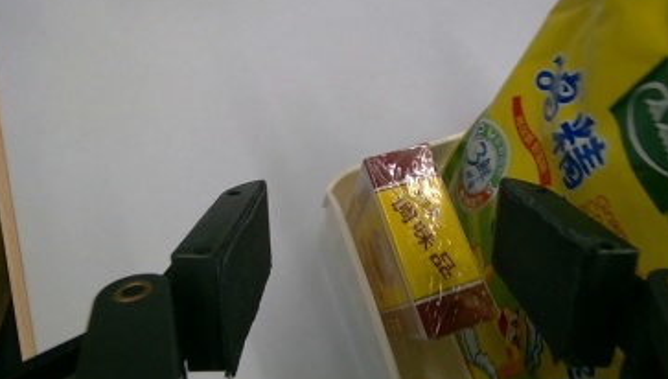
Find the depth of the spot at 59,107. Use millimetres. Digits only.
258
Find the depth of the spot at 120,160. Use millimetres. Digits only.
251
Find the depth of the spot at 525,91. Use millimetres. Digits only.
148
